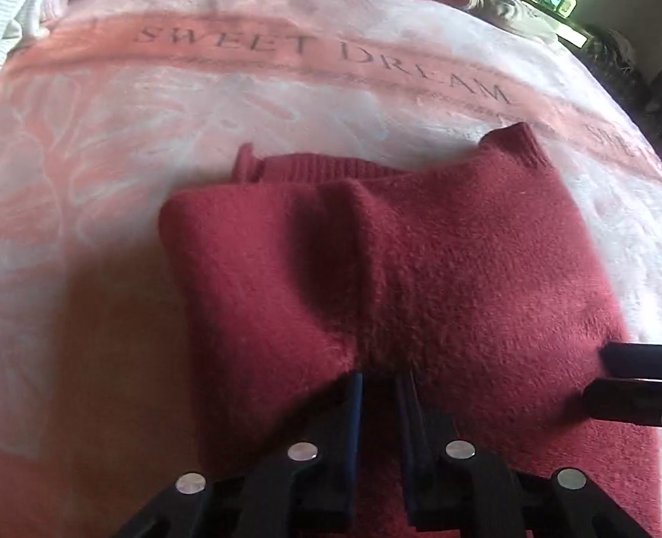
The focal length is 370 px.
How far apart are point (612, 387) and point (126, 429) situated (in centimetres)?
20.0

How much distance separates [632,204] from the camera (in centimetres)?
32.4

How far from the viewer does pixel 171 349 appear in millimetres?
148

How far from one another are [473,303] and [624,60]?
2346 millimetres

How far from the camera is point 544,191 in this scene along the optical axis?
7.39 inches

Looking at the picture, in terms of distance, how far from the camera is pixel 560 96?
42.5 centimetres

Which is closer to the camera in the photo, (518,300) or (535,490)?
(535,490)

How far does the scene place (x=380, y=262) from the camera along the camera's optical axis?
5.17 inches

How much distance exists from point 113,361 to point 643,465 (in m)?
0.255

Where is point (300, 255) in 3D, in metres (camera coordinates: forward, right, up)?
(0.133, -0.011, 0.005)

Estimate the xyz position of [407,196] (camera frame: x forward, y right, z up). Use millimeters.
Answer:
(160, 34, 33)

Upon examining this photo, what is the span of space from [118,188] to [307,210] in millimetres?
124

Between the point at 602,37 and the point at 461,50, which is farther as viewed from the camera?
the point at 602,37

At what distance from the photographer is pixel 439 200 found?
16.0 cm

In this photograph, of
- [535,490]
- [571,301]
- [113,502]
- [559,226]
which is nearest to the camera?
[535,490]

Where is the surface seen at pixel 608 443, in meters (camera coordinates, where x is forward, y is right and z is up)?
(0.110, 0.120, -0.077)

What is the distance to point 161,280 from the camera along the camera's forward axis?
16.3 centimetres

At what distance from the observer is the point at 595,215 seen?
0.280 metres

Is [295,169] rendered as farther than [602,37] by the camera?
No

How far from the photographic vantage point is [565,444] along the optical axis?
0.353 feet

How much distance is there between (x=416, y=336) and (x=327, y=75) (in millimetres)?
252

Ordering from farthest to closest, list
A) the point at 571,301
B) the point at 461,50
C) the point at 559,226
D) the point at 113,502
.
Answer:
the point at 461,50 → the point at 559,226 → the point at 571,301 → the point at 113,502

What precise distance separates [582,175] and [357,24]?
31.7cm
